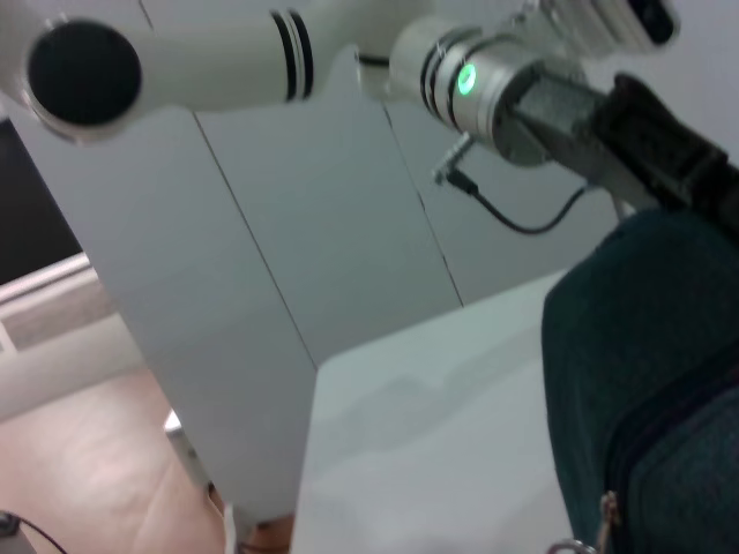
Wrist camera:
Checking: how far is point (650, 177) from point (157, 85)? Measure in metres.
0.278 m

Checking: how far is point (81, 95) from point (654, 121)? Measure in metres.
0.303 m

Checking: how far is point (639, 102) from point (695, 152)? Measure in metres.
0.027 m

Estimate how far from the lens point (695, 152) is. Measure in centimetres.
22.3 cm

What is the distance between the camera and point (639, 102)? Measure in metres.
0.237 m

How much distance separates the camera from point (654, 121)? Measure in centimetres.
23.4 cm

